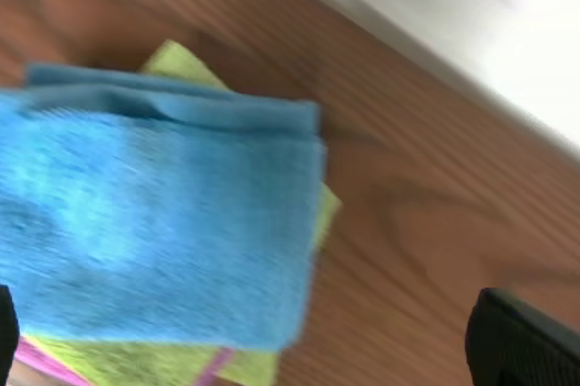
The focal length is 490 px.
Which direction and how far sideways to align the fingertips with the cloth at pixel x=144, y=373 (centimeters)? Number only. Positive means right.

-4.4

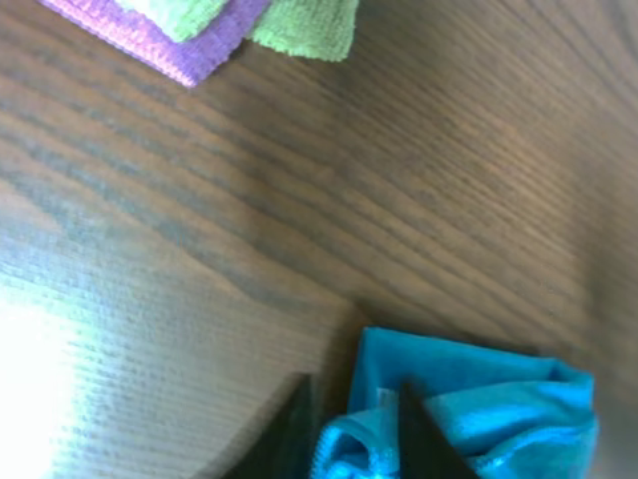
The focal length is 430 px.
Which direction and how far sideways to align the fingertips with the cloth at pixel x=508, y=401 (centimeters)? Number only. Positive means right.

7.6

